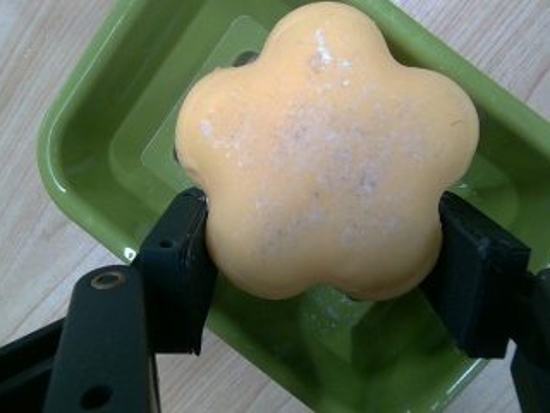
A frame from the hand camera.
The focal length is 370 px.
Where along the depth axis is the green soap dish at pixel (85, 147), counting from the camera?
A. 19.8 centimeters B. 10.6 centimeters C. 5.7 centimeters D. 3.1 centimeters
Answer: B.
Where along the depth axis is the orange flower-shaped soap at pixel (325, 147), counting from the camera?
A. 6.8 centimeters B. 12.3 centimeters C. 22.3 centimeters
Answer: A.
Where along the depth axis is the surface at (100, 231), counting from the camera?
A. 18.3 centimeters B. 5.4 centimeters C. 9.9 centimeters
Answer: C.
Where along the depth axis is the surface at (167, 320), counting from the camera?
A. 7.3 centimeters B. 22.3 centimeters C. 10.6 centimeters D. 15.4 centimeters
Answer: A.
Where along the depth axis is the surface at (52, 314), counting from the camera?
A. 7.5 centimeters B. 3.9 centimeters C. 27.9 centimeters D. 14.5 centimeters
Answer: D.
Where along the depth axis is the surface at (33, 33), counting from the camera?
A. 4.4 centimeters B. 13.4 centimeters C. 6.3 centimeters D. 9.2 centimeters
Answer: B.
